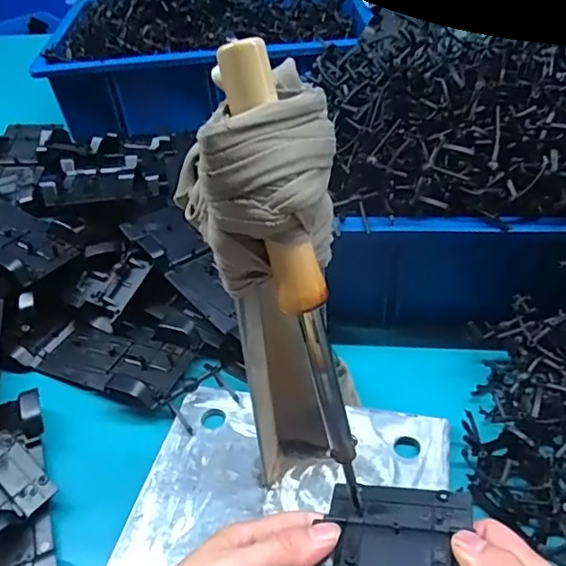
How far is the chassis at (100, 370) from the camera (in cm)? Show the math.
Edge pixels: (11, 334), (176, 390)
Actual span ≈ 14.2 cm
Apparent span = sqrt((176 - 11)^2 + (390 - 334)^2) = 174 px
Focal length ≈ 560 px
Distance from the camera = focal length * actual span / apparent span = 560 * 14.2 / 174 = 45.7 cm
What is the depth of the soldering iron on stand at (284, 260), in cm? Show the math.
Edge pixels: (290, 58), (352, 406)
Actual span ≈ 17.6 cm
Apparent span = sqrt((352 - 290)^2 + (406 - 58)^2) = 353 px
Distance from the camera = focal length * actual span / apparent span = 560 * 17.6 / 353 = 27.9 cm
